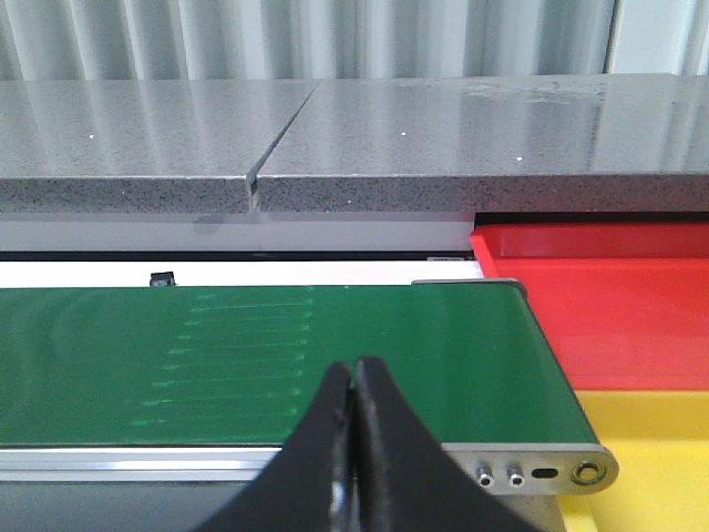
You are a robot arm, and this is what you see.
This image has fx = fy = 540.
Operator: To find the red tray at (618, 290) in a copy of this photo flipped top-to-bottom, should you look on the right or left?
Robot: Right
Operator: If this photo were cropped to just its left half, would most of the yellow tray at (656, 431) survive the crop?
Robot: No
